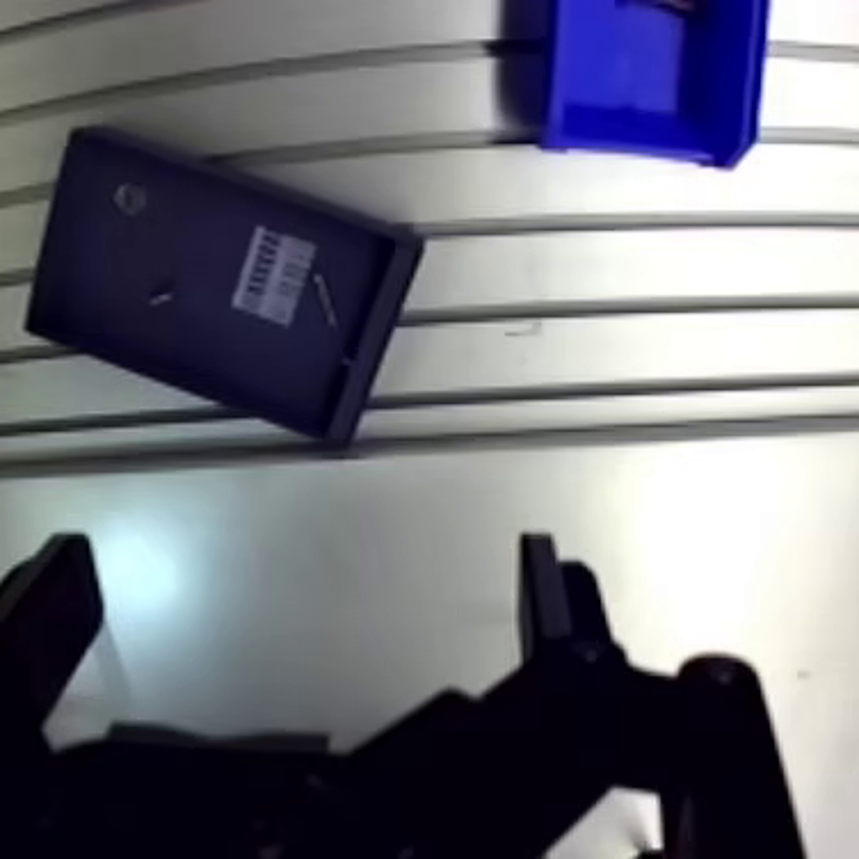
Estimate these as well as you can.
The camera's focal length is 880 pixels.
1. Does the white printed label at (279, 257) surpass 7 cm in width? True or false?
false
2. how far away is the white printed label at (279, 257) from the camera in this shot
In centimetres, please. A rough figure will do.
Depth: 48 cm.
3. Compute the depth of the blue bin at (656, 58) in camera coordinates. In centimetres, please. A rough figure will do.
About 43 cm from the camera.
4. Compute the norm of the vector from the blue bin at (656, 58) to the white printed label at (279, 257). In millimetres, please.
Close to 237 mm.
